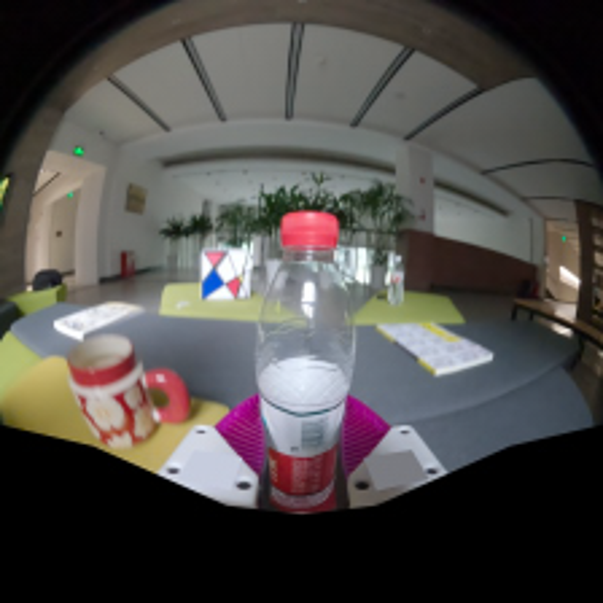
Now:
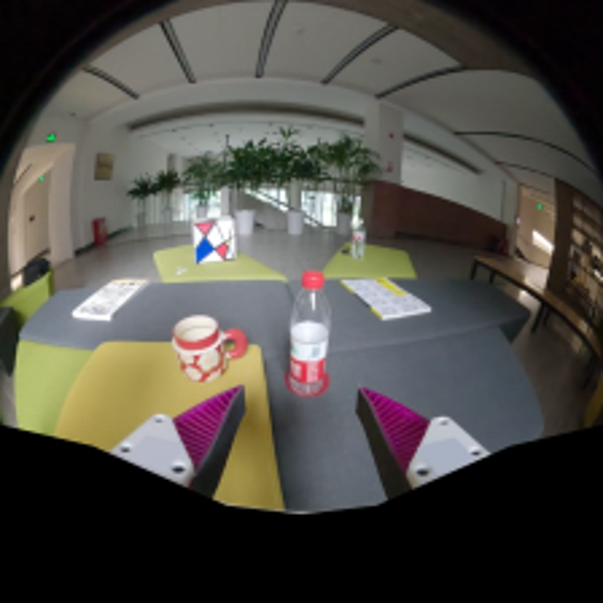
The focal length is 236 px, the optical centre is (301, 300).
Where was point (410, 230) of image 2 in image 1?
[445, 281]
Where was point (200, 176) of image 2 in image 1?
[234, 223]
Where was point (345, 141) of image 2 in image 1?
[378, 187]
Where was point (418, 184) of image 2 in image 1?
[451, 233]
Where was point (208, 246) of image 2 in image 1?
[218, 280]
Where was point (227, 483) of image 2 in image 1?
out of view
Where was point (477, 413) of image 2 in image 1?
out of view
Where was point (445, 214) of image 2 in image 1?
[479, 261]
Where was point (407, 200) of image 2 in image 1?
[442, 250]
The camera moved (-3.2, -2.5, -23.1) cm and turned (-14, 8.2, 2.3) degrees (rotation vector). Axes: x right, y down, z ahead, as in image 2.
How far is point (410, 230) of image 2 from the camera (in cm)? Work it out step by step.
In image 1: (445, 281)
Lens distortion: too large to triangulate
Estimated depth ≈ 496.1 cm
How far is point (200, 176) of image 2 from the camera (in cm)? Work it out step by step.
In image 1: (234, 223)
Lens distortion: too large to triangulate
Estimated depth ≈ 514.5 cm
